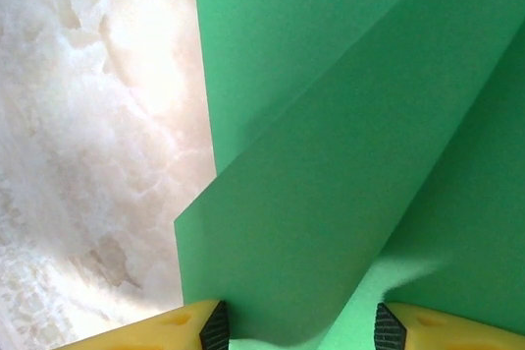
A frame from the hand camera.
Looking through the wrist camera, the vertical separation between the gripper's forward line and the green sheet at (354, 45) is 63 mm up.
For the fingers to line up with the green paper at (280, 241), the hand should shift 6 mm left.
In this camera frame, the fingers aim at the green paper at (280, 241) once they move up.
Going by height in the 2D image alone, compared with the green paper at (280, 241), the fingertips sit lower.
